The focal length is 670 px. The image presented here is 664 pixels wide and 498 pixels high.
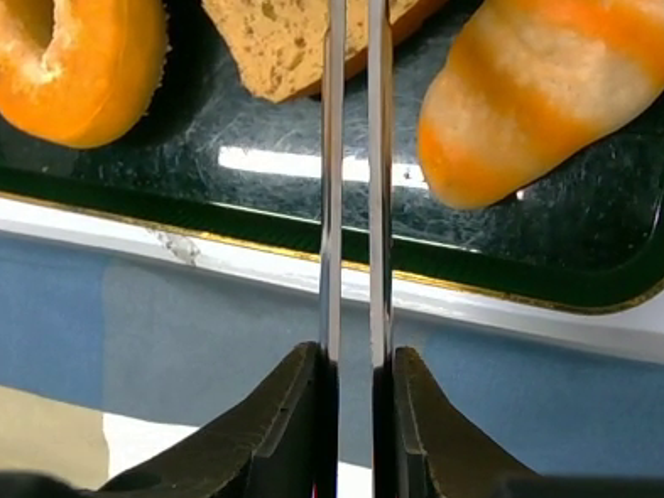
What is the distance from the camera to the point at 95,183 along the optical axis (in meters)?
0.288

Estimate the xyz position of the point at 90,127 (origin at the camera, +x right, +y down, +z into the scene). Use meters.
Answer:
(-0.087, -0.044, 0.248)

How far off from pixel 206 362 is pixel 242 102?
103mm

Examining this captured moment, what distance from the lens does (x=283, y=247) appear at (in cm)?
23.7

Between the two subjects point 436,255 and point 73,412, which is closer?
point 436,255

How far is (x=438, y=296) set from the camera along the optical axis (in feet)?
0.759

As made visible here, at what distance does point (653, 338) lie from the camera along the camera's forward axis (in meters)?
0.210

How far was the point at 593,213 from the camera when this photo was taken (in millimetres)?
211

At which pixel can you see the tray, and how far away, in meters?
[571,238], 0.214 meters

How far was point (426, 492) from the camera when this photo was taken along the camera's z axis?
0.108 feet

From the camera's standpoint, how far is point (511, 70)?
7.27 inches

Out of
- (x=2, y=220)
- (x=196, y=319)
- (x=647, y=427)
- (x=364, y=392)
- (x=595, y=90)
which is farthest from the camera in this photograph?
(x=2, y=220)

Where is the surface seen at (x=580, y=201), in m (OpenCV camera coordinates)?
(0.081, -0.015, 0.212)

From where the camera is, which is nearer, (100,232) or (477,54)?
(477,54)

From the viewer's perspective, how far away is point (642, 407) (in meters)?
0.204

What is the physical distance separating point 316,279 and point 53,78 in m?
0.118

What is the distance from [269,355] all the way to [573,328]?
11.3cm

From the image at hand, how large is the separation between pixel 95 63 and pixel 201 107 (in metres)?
0.041
